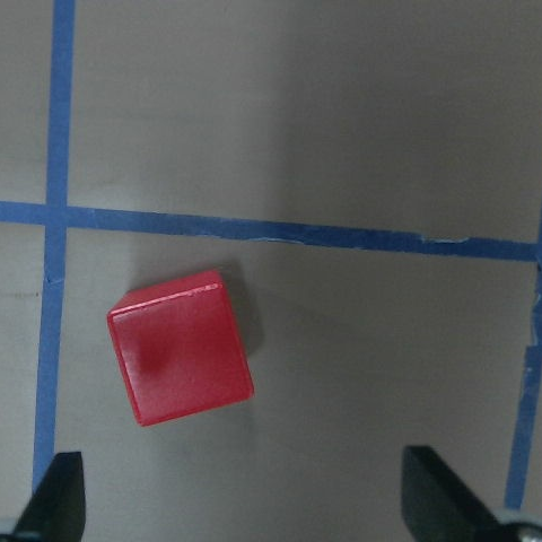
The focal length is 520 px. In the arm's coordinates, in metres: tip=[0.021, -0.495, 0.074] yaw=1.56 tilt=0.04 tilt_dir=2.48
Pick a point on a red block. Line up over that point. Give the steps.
Red block: at (174, 332)
Spot straight below the gripper: (227, 406)
Offset right in the picture ~ -0.020 m
Offset up in the picture ~ 0.031 m
Picture right, in the arm's axes = (cos(yaw), sin(yaw)) = (cos(1.56), sin(1.56)) = (0.011, 1.000)
Picture up, in the arm's axes = (-sin(yaw), cos(yaw)) = (-1.000, 0.011)
Move = offset right * picture right + offset up * picture up = -0.020 * (0.011, 1.000) + 0.031 * (-1.000, 0.011) = (-0.031, -0.020) m
Target = tip + move = (0.021, -0.495) + (-0.031, -0.020) = (-0.010, -0.515) m
Length of the move = sqrt((-0.031)**2 + (-0.020)**2) = 0.037 m
Lined up before moving (within 0.02 m)? 0.037 >= 0.02, so no
